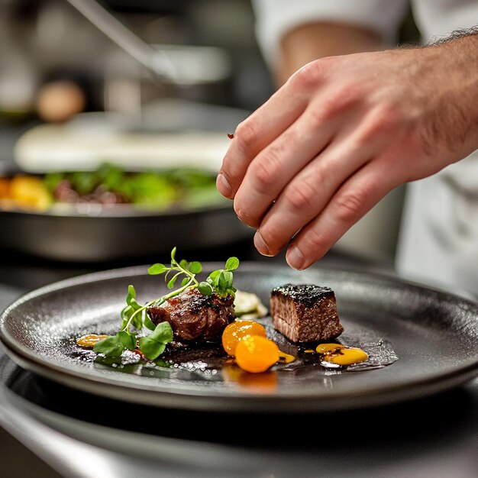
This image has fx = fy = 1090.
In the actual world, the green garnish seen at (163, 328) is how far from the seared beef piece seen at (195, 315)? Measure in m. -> 0.034
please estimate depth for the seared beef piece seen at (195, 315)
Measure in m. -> 0.619
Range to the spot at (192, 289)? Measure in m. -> 0.654
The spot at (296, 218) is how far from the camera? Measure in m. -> 0.560
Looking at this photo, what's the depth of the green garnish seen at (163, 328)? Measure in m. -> 0.590
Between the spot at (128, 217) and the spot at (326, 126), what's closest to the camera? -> spot at (326, 126)
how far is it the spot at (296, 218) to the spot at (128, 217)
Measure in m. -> 0.304
